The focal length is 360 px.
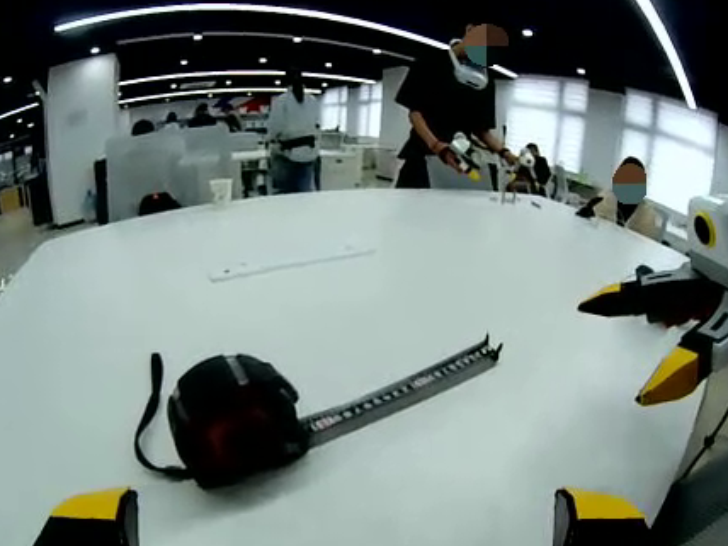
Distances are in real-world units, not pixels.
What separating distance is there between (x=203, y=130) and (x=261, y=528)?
1.216 m

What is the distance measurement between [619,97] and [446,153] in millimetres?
4750

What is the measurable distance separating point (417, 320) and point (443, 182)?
1.245m

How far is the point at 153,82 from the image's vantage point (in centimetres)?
501.2

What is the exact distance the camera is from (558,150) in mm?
4999

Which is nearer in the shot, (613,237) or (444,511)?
(444,511)

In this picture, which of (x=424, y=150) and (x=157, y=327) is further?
(x=424, y=150)

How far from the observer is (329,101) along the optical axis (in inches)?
232.30

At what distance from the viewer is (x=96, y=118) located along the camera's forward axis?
3475mm

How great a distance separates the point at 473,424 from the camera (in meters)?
0.281

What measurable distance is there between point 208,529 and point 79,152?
521.2cm

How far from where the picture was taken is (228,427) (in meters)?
0.182

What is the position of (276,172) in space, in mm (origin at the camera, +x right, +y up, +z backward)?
(-744, 883, -2970)

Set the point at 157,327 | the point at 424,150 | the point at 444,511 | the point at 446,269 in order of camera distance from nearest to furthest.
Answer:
the point at 444,511 → the point at 157,327 → the point at 446,269 → the point at 424,150

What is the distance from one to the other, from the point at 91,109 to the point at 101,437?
5.208 meters

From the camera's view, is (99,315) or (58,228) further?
(58,228)

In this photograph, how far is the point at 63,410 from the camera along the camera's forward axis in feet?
0.787

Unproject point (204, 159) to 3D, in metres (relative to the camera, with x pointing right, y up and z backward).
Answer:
(-0.525, 0.399, -1.087)

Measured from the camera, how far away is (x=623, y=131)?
3.969m

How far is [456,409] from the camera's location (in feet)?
0.977

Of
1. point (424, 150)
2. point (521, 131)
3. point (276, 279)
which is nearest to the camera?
point (276, 279)

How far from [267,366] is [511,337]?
320 millimetres

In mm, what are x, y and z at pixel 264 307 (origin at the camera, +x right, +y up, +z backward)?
(-129, -42, -453)
